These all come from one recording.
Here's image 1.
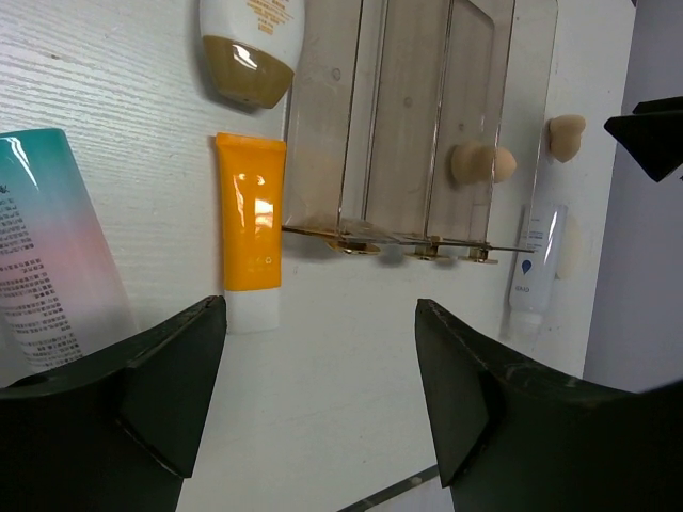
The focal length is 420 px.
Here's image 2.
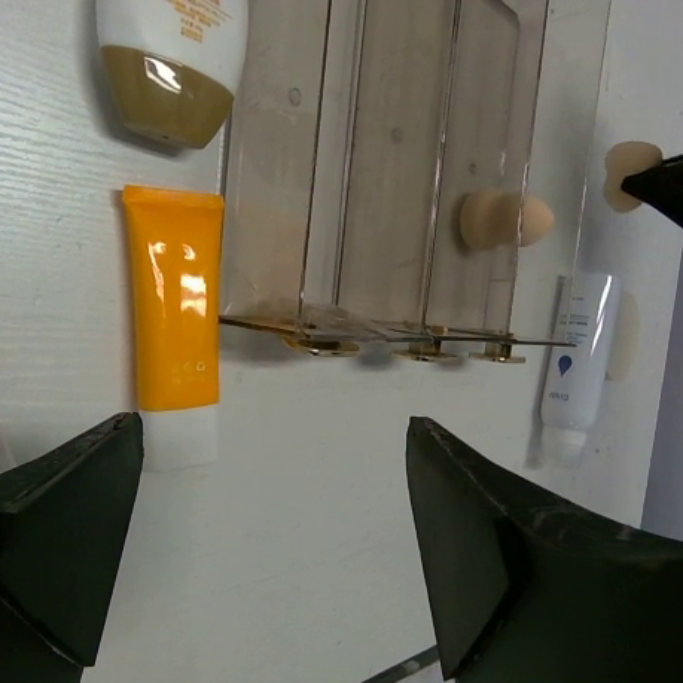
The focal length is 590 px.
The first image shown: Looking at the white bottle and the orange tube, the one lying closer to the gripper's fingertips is the orange tube.
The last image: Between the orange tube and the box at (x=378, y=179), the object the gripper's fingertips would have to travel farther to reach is the box.
